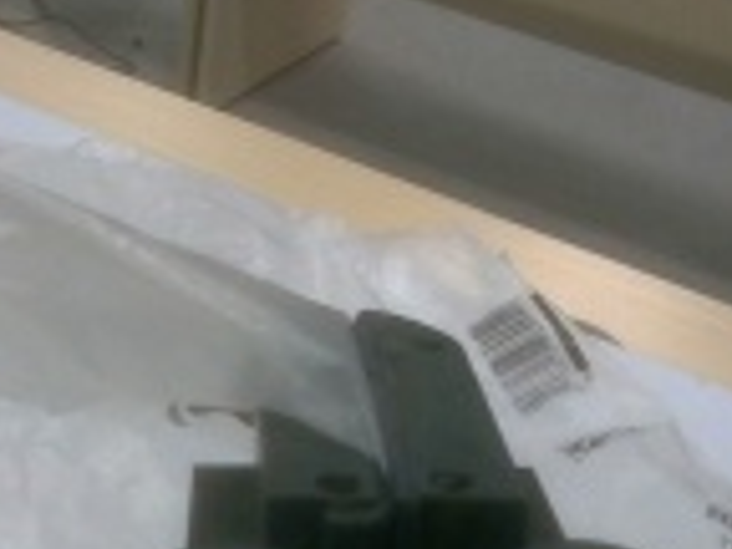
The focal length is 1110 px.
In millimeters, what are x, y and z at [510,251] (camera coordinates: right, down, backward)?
(63, -10, -503)

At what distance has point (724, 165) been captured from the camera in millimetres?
2340

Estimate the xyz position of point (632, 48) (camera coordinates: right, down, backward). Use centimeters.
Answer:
(38.3, -32.8, -168.1)

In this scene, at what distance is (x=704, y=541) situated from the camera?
0.270 metres

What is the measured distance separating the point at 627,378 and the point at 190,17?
1704 millimetres

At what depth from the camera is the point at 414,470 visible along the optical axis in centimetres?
8.7

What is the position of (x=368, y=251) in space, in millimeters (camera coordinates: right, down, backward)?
(0, -7, -381)

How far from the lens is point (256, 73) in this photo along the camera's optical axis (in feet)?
7.097

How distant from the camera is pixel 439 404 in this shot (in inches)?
3.87

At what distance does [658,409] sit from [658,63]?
1421 millimetres

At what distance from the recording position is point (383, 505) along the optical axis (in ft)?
0.278

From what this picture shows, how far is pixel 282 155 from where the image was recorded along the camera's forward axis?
0.547 m

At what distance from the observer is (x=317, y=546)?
3.26 inches

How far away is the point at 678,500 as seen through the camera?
29.1 centimetres
